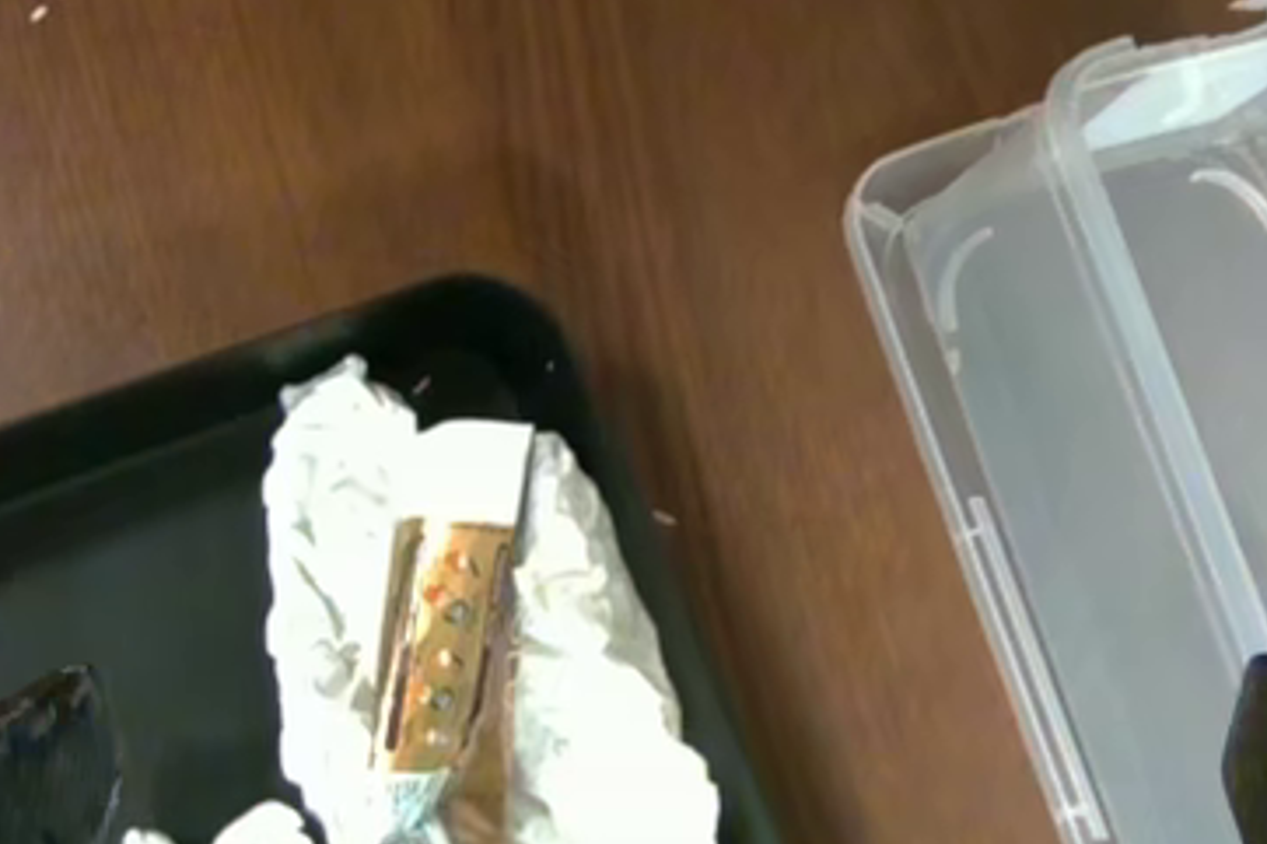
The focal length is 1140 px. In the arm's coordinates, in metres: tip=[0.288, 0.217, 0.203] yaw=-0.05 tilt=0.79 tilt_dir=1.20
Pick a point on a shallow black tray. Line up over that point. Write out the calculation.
Shallow black tray: pixel (47, 548)
Going straight down, the gripper lands at: (439, 671)
Error right in the image ≈ -0.091 m
Error up in the image ≈ 0.026 m
Image right, in the arm's axes = (cos(yaw), sin(yaw)) = (cos(-0.05), sin(-0.05)) = (0.999, -0.050)
Image up, in the arm's axes = (-sin(yaw), cos(yaw)) = (0.050, 0.999)
Move = error right · image right + error up · image up = -0.091 · (0.999, -0.050) + 0.026 · (0.050, 0.999) = (-0.090, 0.031) m
Target = tip + move = (0.288, 0.217) + (-0.090, 0.031) = (0.198, 0.248) m
Distance to move = √((-0.090)² + 0.031²) = 0.095 m
Lined up to begin with (within 0.02 m)? 0.095 ≥ 0.02, so no
